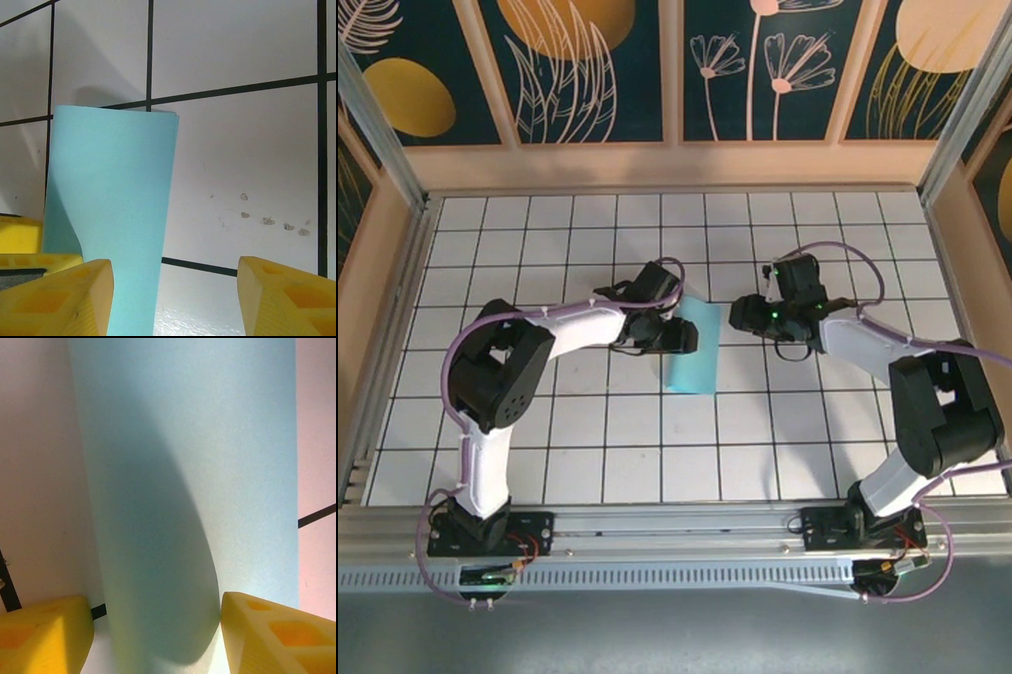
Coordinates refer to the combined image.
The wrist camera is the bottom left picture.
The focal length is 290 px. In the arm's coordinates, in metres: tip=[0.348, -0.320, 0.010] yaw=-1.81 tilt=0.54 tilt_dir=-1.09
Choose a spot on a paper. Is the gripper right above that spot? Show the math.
Paper: at (192, 468)
Spot straight below the gripper: (146, 601)
Offset right in the picture ≈ 0.017 m
Offset up in the picture ≈ 0.044 m
Picture right, in the arm's axes = (cos(yaw), sin(yaw)) = (cos(-1.81), sin(-1.81)) = (-0.237, -0.972)
Picture up, in the arm's axes = (-sin(yaw), cos(yaw)) = (0.972, -0.237)
Move = offset right * picture right + offset up * picture up = 0.017 * (-0.237, -0.972) + 0.044 * (0.972, -0.237) = (0.039, -0.027) m
Target = tip + move = (0.348, -0.320) + (0.039, -0.027) = (0.387, -0.347) m
Length of the move = sqrt(0.039^2 + (-0.027)^2) = 0.047 m
Lined up (within 0.02 m)? 0.047 >= 0.02, so no
